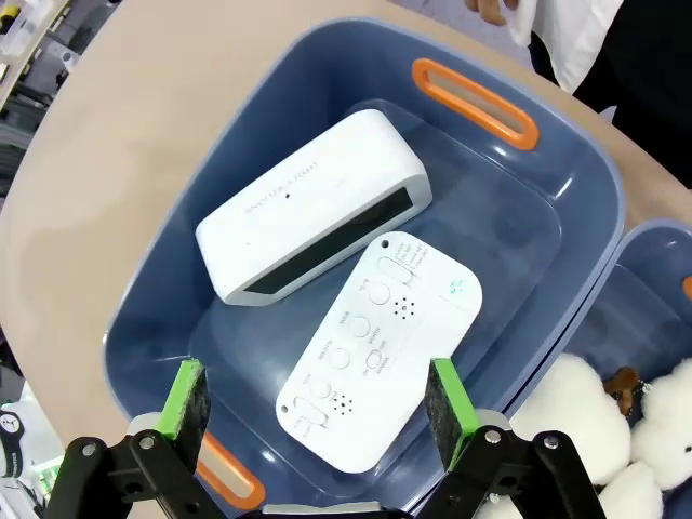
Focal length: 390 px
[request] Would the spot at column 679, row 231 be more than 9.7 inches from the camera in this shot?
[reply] No.
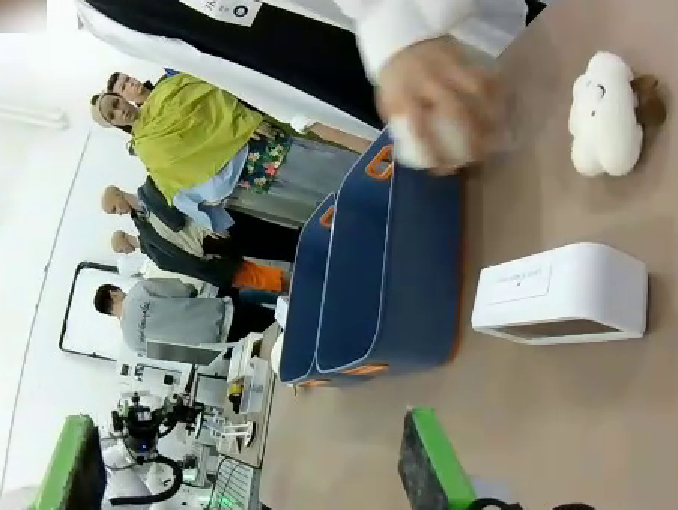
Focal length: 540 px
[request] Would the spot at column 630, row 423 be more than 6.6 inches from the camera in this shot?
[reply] Yes.
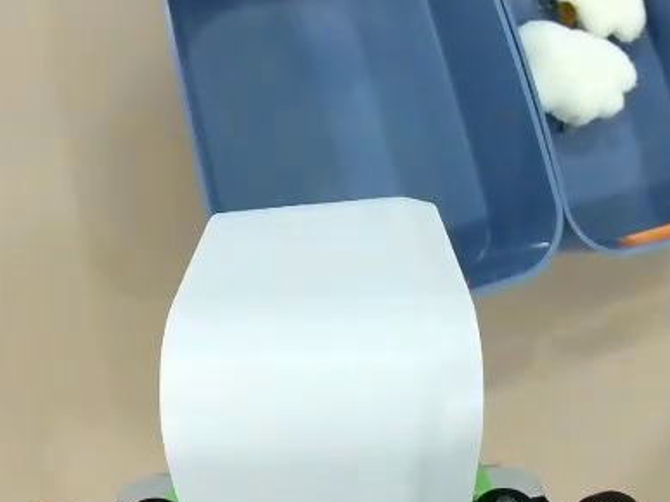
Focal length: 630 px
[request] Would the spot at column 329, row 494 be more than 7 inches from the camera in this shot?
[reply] No.
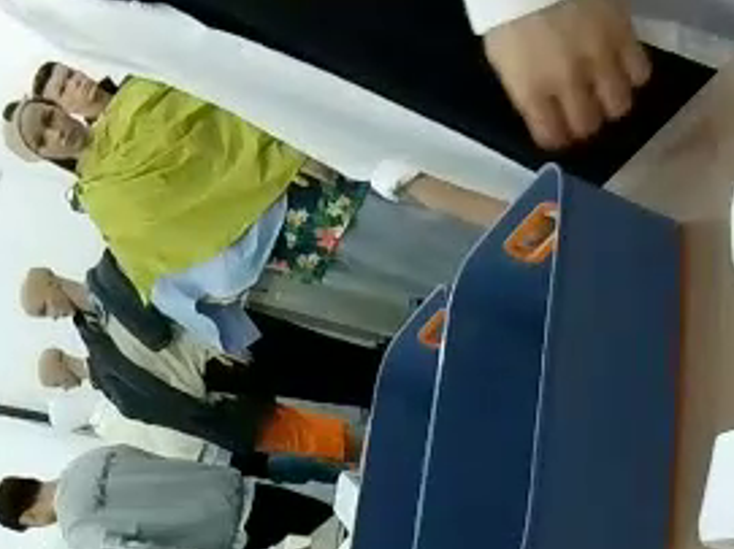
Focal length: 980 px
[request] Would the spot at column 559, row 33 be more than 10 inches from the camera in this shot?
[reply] Yes.
